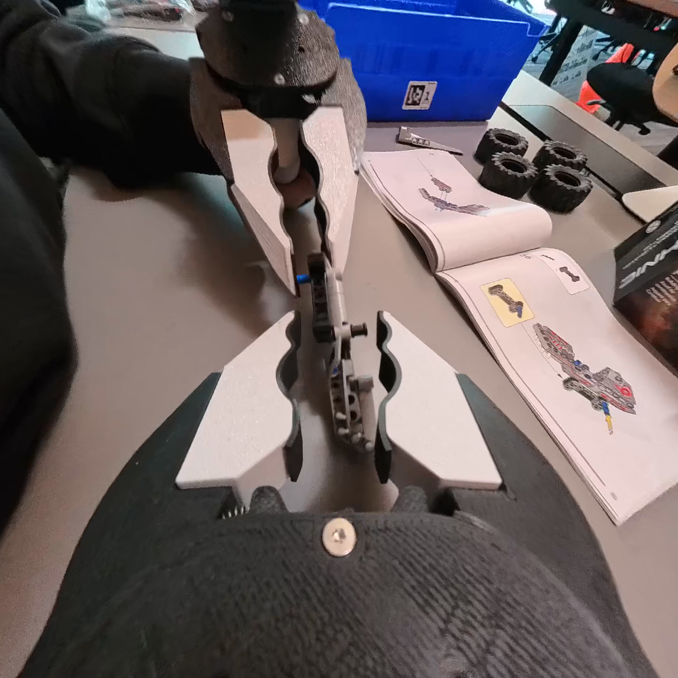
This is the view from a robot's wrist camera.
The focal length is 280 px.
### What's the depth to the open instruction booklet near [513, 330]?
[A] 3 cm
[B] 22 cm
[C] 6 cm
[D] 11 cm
B

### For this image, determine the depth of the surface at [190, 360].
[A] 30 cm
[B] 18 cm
B

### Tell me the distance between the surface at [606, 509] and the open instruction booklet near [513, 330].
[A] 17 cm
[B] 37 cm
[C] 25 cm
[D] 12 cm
D

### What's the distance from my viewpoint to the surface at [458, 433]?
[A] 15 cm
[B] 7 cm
B

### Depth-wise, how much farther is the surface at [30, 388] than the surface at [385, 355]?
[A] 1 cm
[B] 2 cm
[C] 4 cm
C

